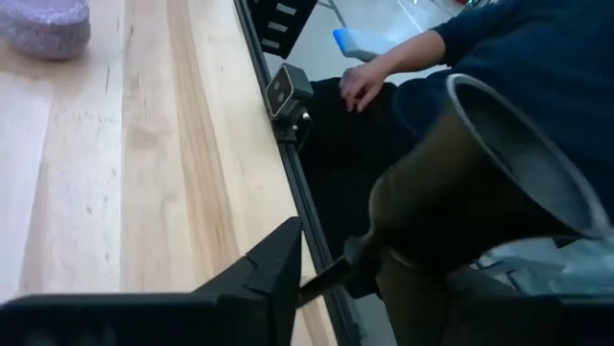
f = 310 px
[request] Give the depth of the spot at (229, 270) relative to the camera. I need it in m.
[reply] Depth: 0.067 m.
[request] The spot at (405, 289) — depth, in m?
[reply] 0.078 m from the camera.
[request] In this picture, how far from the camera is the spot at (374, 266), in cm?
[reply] I'd say 8.4 cm.
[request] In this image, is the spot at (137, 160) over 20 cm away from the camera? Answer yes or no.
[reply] yes
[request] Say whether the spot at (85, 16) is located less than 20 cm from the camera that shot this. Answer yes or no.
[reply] no
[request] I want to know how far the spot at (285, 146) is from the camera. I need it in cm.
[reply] It's roughly 39.7 cm from the lens.
